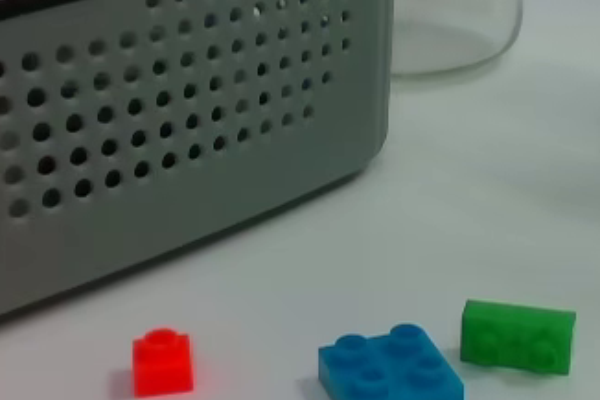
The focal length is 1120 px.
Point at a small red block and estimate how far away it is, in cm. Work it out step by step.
Pixel: (162, 354)
Edge pixels: (159, 331), (164, 393)
Size in the image = sqrt((164 - 159)^2 + (393 - 331)^2) = 62 px
True size: about 1.7 cm
Distance from the camera = focal length * true size / size in the image = 1120 * 1.7 / 62 = 30.7 cm
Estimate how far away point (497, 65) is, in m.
0.585
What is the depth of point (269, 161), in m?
0.392
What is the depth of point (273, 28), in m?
0.374
